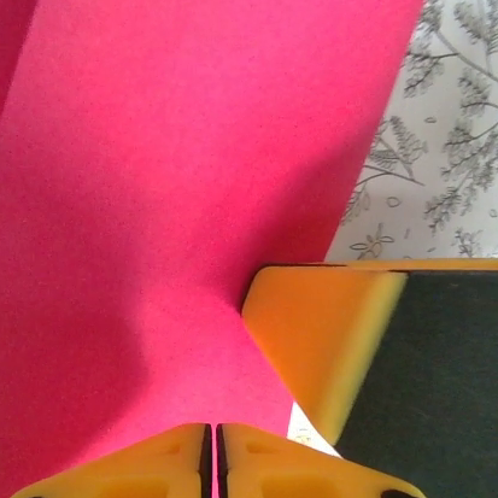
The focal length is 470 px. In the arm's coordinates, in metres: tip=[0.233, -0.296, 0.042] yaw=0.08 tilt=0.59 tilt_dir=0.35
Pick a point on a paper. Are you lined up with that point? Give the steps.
Paper: pixel (153, 199)
Where the gripper would land: (158, 388)
Gap right in the picture ≈ 0.001 m
Gap up in the picture ≈ 0.046 m
Picture right, in the arm's axes = (cos(yaw), sin(yaw)) = (cos(0.08), sin(0.08)) = (0.997, 0.080)
Picture up, in the arm's axes = (-sin(yaw), cos(yaw)) = (-0.080, 0.997)
Move = gap right · picture right + gap up · picture up = 0.001 · (0.997, 0.080) + 0.046 · (-0.080, 0.997) = (-0.003, 0.046) m
Goal = tip + move = (0.233, -0.296) + (-0.003, 0.046) = (0.230, -0.250) m
Length of the move = √((-0.003)² + 0.046²) = 0.046 m
Lined up (within 0.02 m)? 0.046 ≥ 0.02, so no
